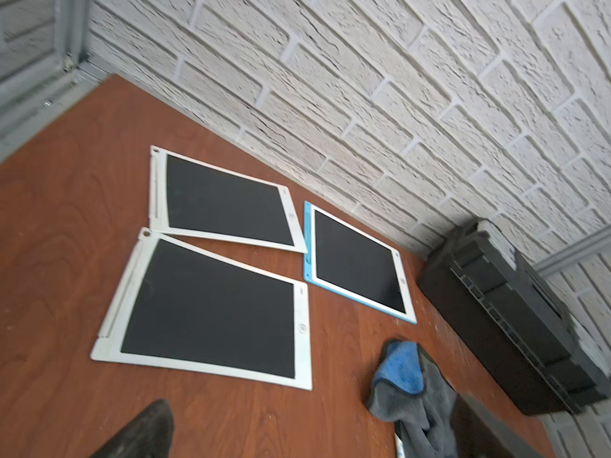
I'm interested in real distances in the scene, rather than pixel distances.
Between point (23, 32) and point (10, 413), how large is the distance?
17.08 inches

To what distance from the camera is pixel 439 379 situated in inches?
20.06

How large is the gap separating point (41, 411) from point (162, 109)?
0.444 m

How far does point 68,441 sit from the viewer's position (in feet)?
0.782

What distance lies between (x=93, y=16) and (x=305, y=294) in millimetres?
557

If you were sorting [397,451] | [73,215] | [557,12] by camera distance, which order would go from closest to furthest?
1. [73,215]
2. [397,451]
3. [557,12]

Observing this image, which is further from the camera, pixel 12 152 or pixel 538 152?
pixel 538 152

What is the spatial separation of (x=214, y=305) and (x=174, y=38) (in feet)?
1.444

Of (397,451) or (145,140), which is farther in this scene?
(145,140)

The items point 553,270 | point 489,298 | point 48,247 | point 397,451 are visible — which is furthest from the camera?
point 553,270

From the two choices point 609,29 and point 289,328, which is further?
point 609,29

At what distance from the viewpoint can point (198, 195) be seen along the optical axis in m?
0.454

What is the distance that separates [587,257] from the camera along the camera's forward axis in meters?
0.745

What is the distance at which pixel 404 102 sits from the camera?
22.00 inches

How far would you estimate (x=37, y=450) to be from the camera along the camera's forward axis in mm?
227

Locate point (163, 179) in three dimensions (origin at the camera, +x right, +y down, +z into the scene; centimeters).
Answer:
(-20.7, -6.6, 43.5)

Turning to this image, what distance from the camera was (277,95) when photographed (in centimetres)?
57.0

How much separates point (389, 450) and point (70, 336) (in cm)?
41.2

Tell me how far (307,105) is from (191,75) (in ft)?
0.723

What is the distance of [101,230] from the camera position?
350 millimetres

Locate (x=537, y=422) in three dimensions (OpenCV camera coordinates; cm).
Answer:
(54.4, 42.5, 64.1)

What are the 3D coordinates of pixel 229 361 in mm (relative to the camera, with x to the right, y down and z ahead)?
(-91, 148, 342)

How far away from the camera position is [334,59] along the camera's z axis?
52.4 cm
